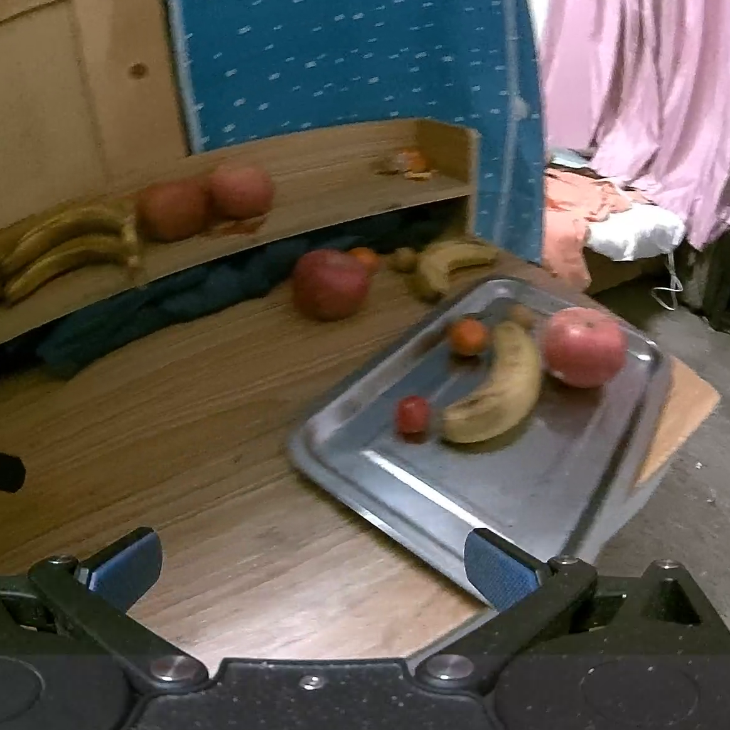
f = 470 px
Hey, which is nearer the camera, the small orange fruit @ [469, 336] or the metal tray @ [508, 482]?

metal tray

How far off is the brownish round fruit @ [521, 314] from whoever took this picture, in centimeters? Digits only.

36.4

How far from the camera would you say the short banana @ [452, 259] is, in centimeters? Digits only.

44.6

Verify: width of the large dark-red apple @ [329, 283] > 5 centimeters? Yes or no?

Yes.

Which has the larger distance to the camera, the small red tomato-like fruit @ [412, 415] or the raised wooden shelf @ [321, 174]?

raised wooden shelf

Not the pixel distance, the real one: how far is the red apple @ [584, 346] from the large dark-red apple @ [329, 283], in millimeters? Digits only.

212

